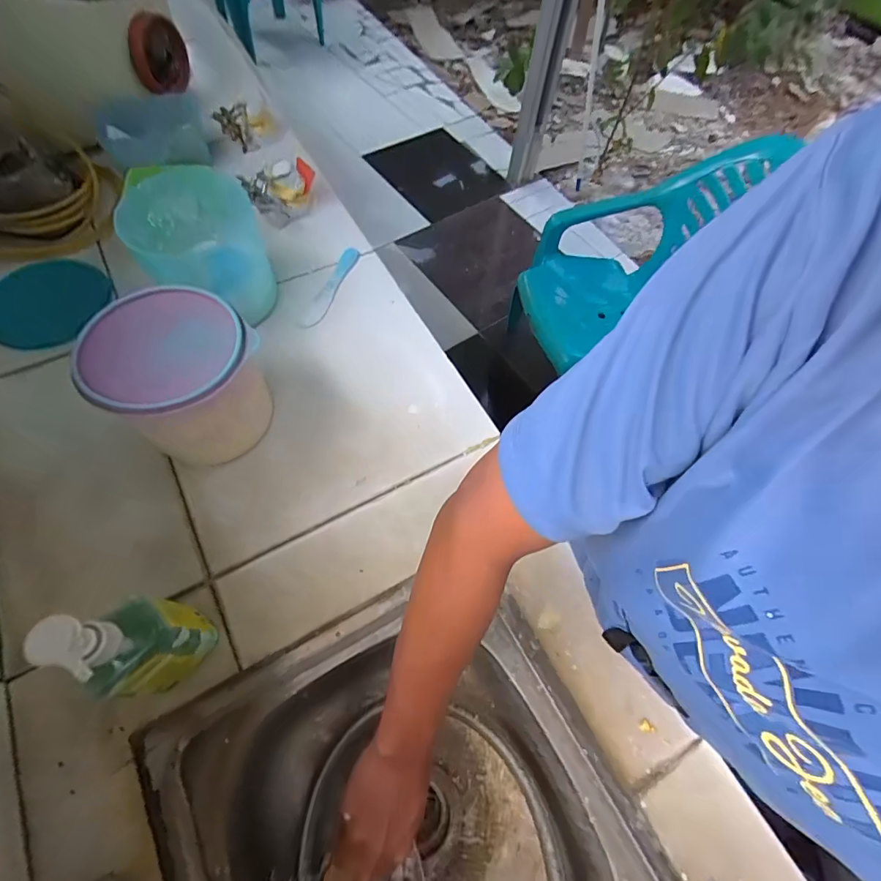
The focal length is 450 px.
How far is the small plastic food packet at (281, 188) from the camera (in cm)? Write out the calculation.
Opposite edges: (253, 205), (314, 170)
Actual size parallel to the image plane ≈ 11.8 cm
Size in the image = √((314 - 253)² + (205 - 170)²) = 70 px
Depth = focal length × actual size / size in the image = 450 × 11.8 / 70 = 75.9 cm
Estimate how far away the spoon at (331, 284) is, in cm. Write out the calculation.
Opposite edges: (355, 248), (307, 328)
Actual size parallel to the image plane ≈ 14.7 cm
Size in the image = √((355 - 307)² + (328 - 248)²) = 93 px
Depth = focal length × actual size / size in the image = 450 × 14.7 / 93 = 71.1 cm
